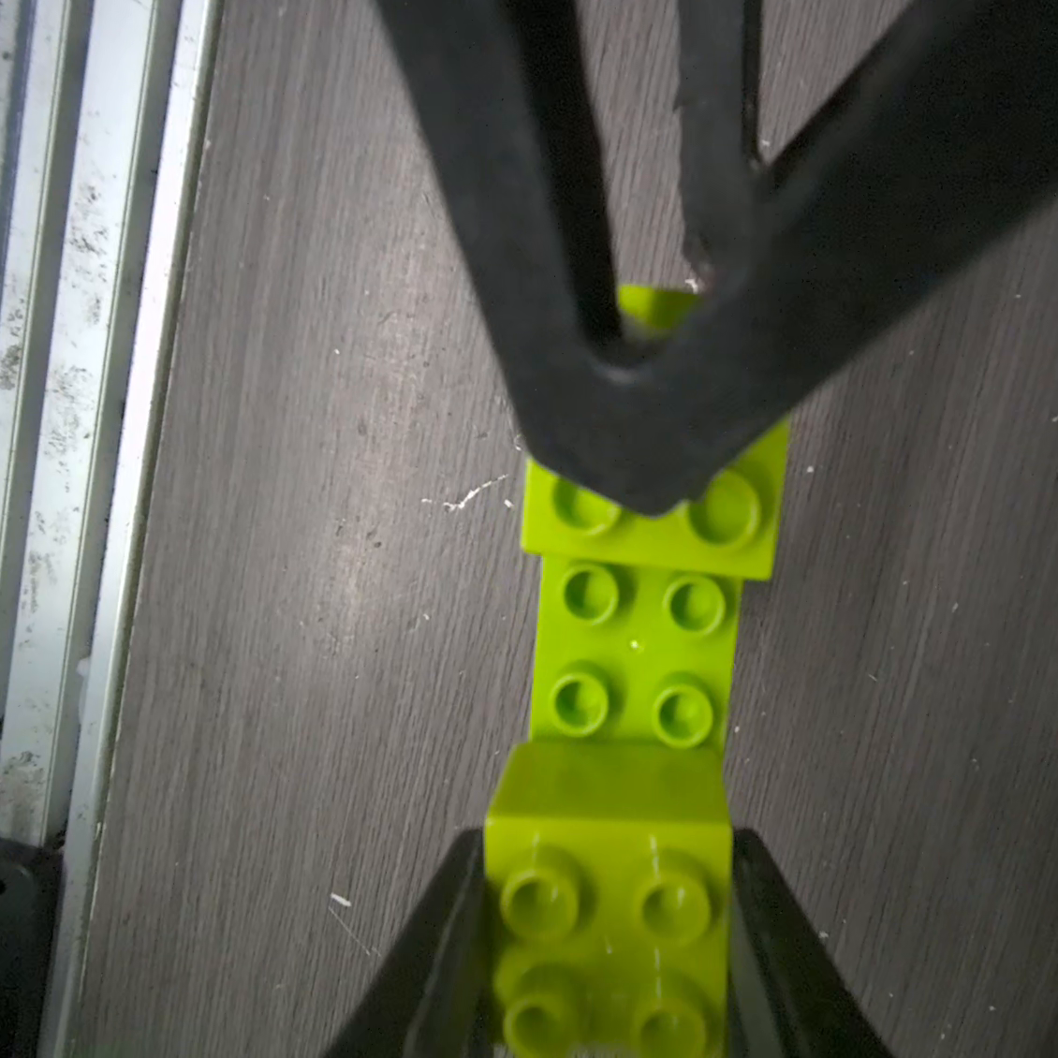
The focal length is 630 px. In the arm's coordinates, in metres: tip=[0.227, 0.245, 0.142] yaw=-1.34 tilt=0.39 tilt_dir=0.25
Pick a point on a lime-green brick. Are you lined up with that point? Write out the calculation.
Lime-green brick: at (611, 906)
Where the gripper would land: (623, 859)
Error right in the picture ≈ -0.001 m
Error up in the picture ≈ 0.004 m
Picture right, in the arm's axes = (cos(yaw), sin(yaw)) = (cos(-1.34), sin(-1.34)) = (0.229, -0.973)
Picture up, in the arm's axes = (-sin(yaw), cos(yaw)) = (0.973, 0.229)
Move = error right × picture right + error up × picture up = -0.001 × (0.229, -0.973) + 0.004 × (0.973, 0.229) = (0.004, 0.002) m
New position = tip + move = (0.227, 0.245) + (0.004, 0.002) = (0.231, 0.247) m
Distance to move = √(0.004² + 0.002²) = 0.004 m
Lined up (within 0.02 m)? 0.004 < 0.02, so yes
